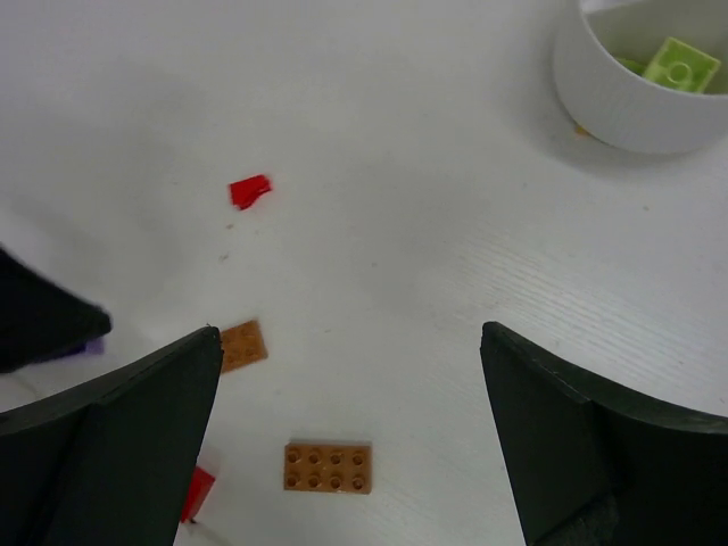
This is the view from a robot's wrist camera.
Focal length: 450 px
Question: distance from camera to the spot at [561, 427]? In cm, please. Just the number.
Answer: 8.8

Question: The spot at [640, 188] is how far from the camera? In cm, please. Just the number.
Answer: 32.8

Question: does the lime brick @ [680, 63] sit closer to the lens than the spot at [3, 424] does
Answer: no

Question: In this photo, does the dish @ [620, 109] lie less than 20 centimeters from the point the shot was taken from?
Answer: no

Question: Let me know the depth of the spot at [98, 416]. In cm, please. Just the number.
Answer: 8.1

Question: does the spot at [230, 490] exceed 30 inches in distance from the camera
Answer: no

